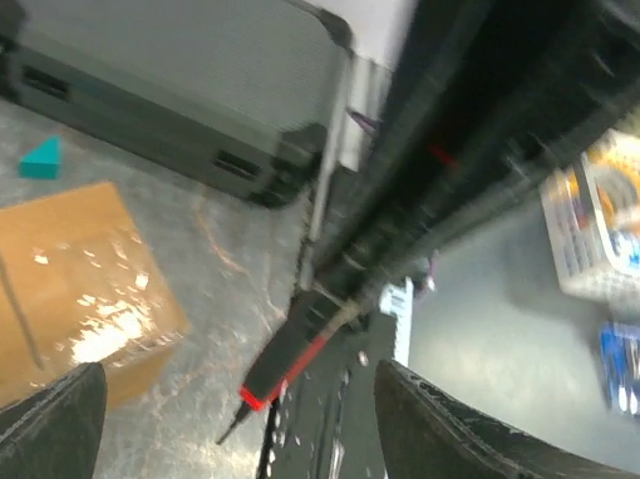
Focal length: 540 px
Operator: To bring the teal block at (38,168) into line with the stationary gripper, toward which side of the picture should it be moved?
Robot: right
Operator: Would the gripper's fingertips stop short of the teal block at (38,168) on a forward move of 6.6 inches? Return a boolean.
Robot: True
